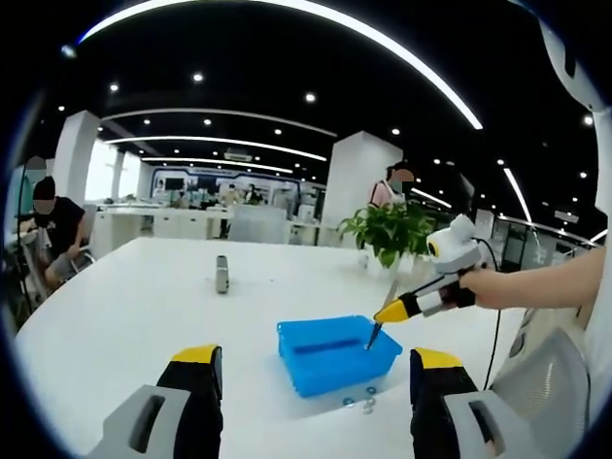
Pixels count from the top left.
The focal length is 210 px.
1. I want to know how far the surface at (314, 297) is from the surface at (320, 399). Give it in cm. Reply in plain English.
roughly 33.4 centimeters
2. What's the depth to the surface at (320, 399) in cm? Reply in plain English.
The depth is 19.5 centimeters.
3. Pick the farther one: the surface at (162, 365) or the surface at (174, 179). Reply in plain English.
The surface at (174, 179) is further.
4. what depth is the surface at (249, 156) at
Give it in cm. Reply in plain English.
483.3 centimeters, roughly.
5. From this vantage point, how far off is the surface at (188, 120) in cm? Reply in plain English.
322.8 centimeters.
